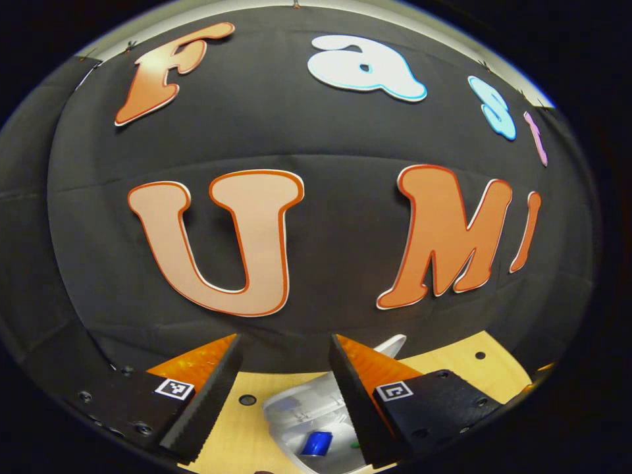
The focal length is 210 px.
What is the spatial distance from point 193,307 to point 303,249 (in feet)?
0.90

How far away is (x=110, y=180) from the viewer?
249 mm

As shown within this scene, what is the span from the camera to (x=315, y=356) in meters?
0.46

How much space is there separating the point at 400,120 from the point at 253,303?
456mm

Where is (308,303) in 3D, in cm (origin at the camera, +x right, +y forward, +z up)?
(-1.2, 38.0, -14.2)

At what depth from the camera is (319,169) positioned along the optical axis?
300 millimetres

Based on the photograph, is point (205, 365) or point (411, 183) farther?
point (411, 183)

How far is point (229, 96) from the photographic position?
0.814 ft

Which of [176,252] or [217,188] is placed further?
[176,252]

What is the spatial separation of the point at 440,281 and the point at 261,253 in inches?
15.17

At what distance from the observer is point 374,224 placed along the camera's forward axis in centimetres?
33.8

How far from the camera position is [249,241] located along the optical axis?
0.32 metres

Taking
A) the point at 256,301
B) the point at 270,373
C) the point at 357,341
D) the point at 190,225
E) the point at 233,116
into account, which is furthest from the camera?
the point at 270,373

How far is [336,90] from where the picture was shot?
0.27 meters

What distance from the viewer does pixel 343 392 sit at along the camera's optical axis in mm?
87

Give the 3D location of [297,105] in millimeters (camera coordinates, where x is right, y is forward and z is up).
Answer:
(-19, 268, 231)

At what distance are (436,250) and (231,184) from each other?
15.33 inches

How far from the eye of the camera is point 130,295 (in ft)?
1.02

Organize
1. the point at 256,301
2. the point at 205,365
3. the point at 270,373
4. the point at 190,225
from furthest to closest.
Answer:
the point at 270,373
the point at 256,301
the point at 190,225
the point at 205,365

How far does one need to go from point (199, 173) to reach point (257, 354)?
0.49m

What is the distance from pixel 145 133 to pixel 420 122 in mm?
493

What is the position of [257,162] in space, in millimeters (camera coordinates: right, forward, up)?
(-82, 285, 125)
